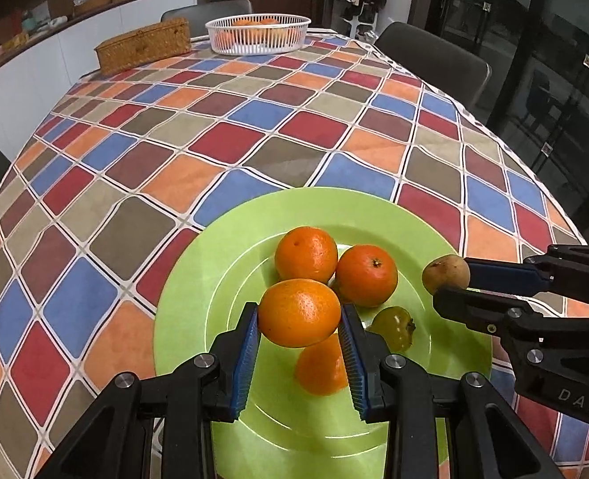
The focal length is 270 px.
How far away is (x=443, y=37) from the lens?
3.781 ft

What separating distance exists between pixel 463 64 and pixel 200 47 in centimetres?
66.4

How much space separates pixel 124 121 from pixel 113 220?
0.711ft

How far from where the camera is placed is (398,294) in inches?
7.10

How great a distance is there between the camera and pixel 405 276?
188mm

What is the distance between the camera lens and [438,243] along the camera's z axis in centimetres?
19.1

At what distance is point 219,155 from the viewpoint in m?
0.27

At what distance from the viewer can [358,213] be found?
0.21m

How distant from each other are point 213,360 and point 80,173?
0.33 m

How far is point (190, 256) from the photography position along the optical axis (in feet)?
0.57

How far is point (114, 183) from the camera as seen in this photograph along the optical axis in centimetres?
24.5

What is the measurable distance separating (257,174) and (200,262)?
115 mm

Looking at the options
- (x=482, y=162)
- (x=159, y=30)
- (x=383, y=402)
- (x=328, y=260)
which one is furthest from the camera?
(x=159, y=30)

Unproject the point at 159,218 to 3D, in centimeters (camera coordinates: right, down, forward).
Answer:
(-11.8, -1.9, 21.8)

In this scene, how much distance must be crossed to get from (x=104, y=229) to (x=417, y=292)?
270mm

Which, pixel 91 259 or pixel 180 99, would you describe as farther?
pixel 180 99

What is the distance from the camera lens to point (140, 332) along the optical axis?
0.522 ft

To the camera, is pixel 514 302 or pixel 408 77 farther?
pixel 408 77

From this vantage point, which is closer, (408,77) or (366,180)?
(366,180)

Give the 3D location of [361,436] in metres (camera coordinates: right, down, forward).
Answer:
(0.038, 0.113, 0.123)

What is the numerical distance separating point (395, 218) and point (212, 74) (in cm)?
43.8

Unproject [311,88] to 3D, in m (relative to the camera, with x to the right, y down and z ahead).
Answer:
(0.027, -0.240, 0.387)

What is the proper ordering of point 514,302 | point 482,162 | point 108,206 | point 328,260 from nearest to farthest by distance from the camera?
point 514,302
point 328,260
point 108,206
point 482,162
